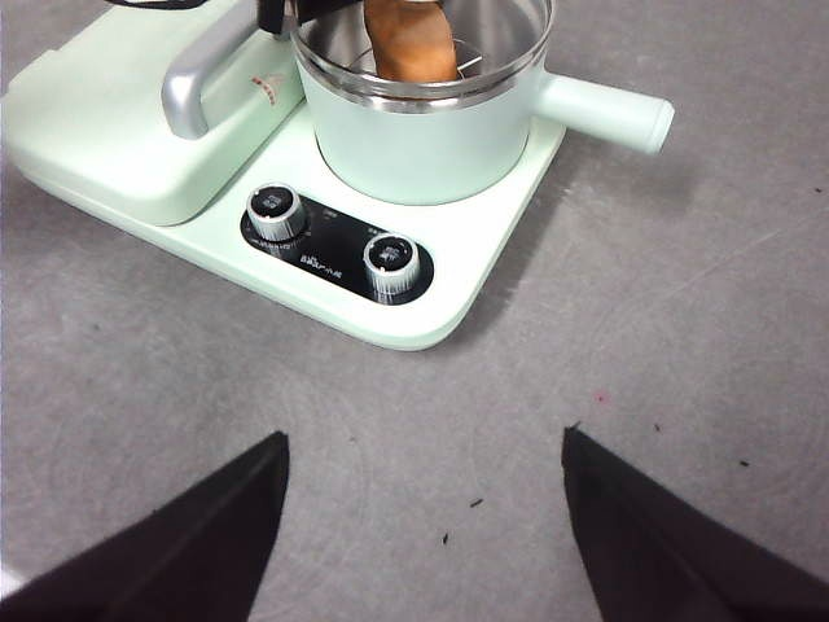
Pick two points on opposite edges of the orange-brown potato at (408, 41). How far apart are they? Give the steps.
True span ≈ 5.0 cm
Opposite edges: (371, 41), (454, 41)
Span in the image = 454 − 371 = 83 px
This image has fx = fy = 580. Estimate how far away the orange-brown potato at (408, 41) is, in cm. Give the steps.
Depth = focal length × true span ÷ span in the image = 580 × 5.0 ÷ 83 = 34.9 cm
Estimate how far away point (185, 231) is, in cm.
38.0
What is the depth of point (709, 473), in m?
0.354
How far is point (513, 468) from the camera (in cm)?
35.7
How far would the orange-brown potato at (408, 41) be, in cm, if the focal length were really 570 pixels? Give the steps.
Depth = focal length × true span ÷ span in the image = 570 × 5.0 ÷ 83 = 34.3 cm
